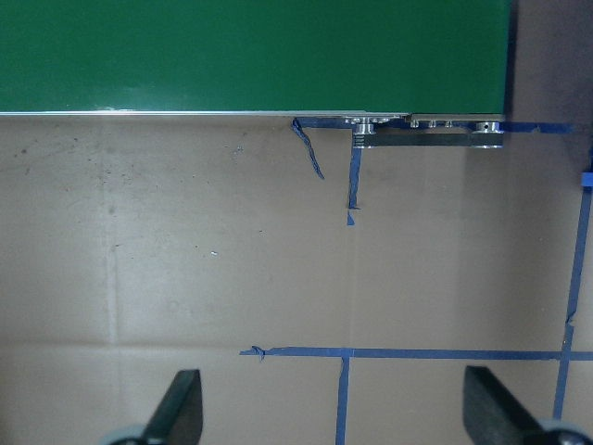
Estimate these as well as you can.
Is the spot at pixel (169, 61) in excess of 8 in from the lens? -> Yes.
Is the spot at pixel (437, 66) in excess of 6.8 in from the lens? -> Yes.
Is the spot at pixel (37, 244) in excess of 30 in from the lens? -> No.
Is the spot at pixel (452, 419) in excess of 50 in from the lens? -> No.
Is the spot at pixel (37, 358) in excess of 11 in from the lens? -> Yes.
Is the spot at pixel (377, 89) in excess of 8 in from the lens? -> Yes.
